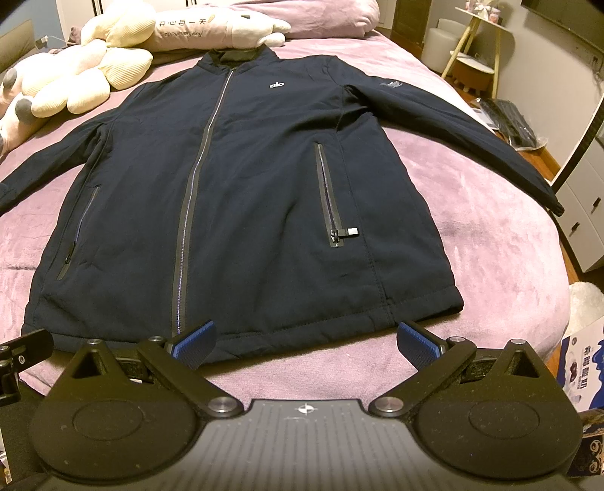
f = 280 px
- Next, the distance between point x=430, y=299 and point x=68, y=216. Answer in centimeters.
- 47.9 centimeters.
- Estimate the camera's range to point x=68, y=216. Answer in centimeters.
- 29.7 centimeters.
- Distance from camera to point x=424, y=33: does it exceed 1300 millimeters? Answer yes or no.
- Yes.
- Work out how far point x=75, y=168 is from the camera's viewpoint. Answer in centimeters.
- 38.7 centimeters.
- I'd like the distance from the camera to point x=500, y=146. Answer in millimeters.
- 382 millimeters.
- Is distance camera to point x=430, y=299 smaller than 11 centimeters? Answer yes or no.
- No.
